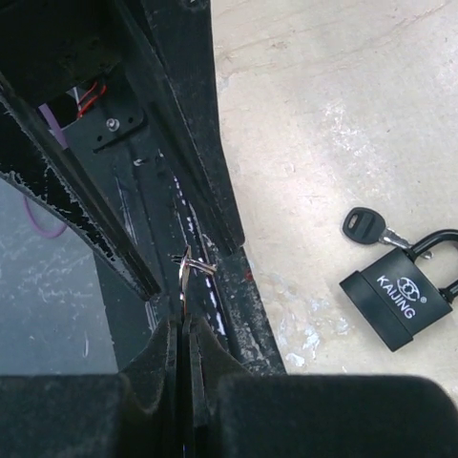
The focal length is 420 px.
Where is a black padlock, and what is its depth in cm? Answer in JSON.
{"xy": [398, 300], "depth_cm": 27.1}
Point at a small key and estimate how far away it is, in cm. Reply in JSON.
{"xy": [366, 229], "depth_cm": 30.6}
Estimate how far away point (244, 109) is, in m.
0.37
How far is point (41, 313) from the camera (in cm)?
43.6
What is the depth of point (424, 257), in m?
0.29
